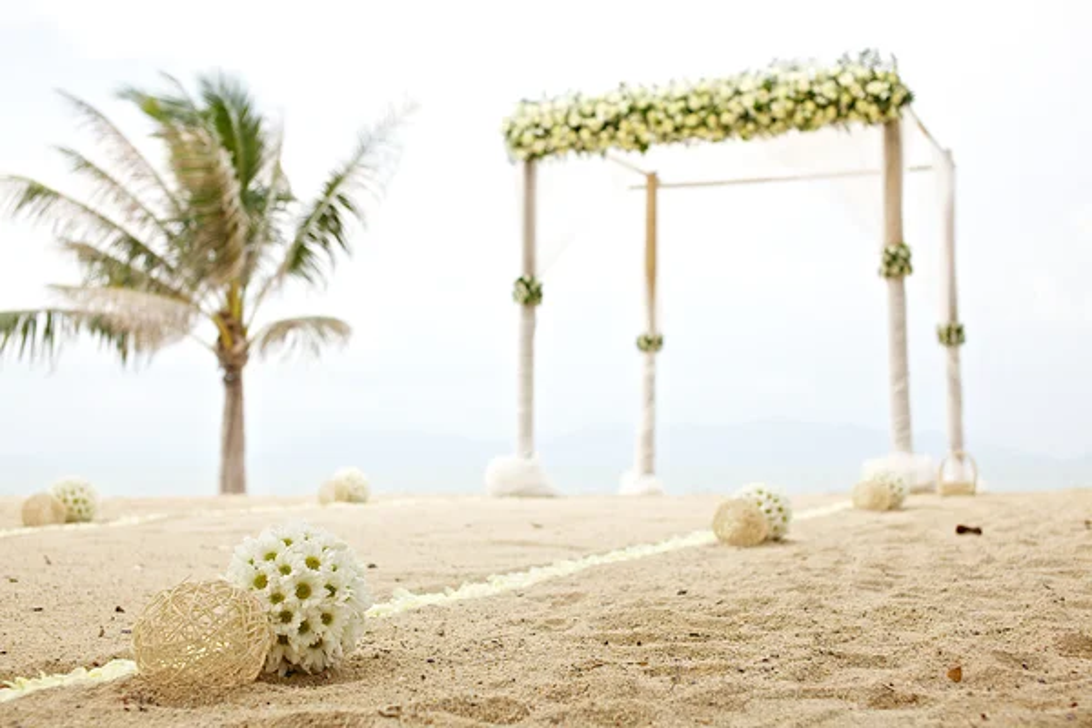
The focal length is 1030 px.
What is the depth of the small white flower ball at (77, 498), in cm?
609.0
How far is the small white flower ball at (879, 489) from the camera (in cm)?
642.2
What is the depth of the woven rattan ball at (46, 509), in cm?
588.1
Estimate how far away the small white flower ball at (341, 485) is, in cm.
748.4
